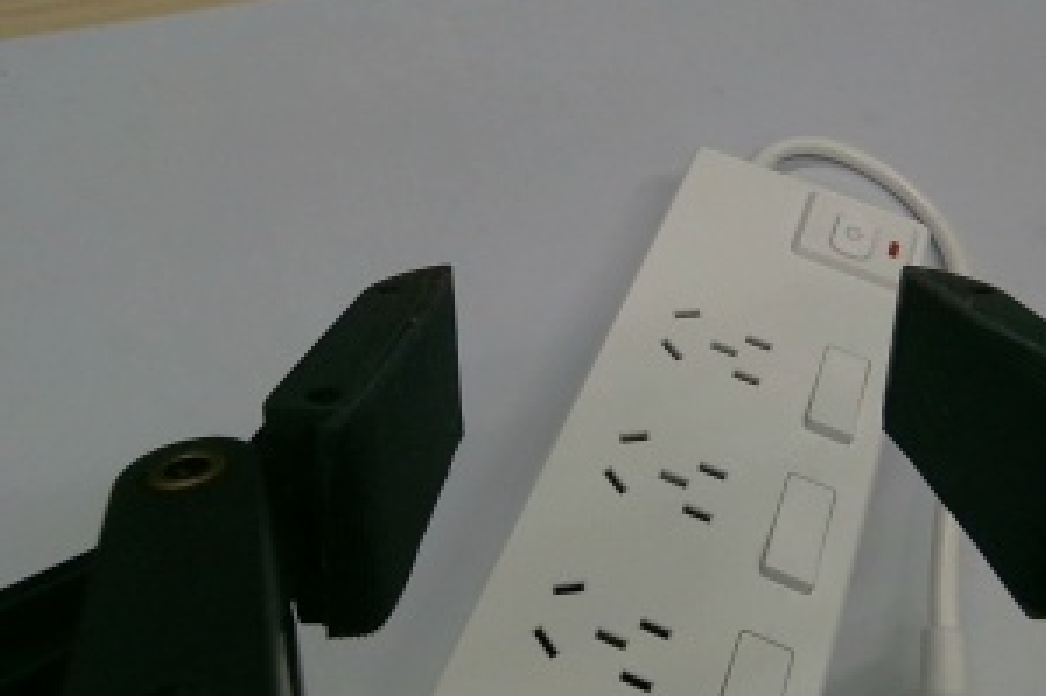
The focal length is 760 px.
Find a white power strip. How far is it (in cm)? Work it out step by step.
Location: (655, 620)
Edges: (566, 430), (851, 564)
Apparent size = sqrt((851 - 566)^2 + (564 - 430)^2) = 315 px
Physical size: about 8.3 cm
Depth = focal length * physical size / apparent size = 760 * 8.3 / 315 = 20.0 cm
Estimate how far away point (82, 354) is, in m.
0.238
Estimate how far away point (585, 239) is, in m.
0.274
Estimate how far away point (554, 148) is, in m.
0.296
